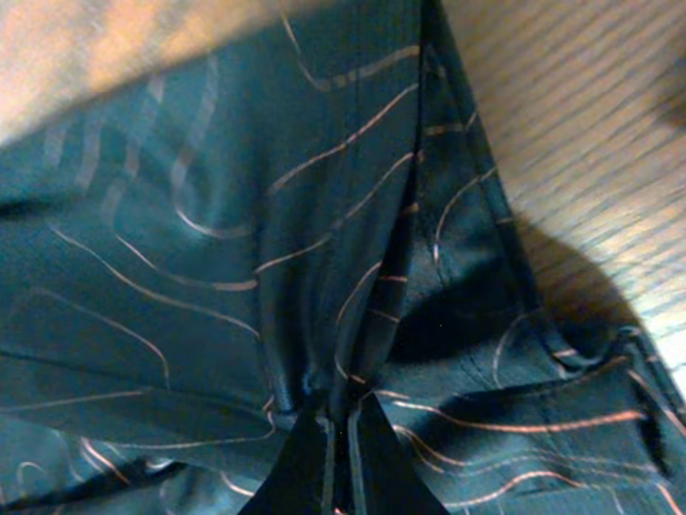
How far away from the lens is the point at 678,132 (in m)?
0.112

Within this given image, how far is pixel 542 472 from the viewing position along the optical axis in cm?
13.0

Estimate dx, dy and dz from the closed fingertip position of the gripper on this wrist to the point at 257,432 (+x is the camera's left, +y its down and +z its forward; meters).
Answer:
(0.029, 0.027, 0.067)

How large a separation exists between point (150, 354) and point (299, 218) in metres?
0.079

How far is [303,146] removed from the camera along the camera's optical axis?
0.132m

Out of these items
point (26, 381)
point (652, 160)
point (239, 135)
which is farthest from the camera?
point (26, 381)

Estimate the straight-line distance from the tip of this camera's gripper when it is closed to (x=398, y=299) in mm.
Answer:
48

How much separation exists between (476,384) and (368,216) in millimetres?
57

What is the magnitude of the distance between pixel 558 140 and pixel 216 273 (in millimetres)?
107

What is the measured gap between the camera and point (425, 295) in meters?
0.133

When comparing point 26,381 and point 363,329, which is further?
point 26,381

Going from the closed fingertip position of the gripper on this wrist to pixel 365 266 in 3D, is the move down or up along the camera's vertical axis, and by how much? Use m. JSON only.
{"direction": "up", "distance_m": 0.032}

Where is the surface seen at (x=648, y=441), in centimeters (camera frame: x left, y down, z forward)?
(-8.3, 5.0, 12.5)

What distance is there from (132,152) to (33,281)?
0.068 m

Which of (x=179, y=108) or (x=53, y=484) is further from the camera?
(x=53, y=484)

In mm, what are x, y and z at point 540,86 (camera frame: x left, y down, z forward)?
(-50, -43, 117)

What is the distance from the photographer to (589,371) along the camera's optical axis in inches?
4.96

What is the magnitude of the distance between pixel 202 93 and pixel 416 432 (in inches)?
4.73

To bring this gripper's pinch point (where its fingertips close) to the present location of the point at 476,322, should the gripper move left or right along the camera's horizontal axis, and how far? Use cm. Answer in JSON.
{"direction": "right", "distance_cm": 3.9}

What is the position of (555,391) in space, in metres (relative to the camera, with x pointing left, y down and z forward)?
(-0.059, 0.037, 0.128)

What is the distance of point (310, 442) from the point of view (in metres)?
0.072

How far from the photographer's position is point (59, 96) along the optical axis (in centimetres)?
15.2

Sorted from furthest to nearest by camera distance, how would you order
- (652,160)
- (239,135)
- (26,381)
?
(26,381), (239,135), (652,160)

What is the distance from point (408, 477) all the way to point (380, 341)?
76mm

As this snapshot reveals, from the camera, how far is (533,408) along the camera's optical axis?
129mm

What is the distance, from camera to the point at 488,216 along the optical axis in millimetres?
125
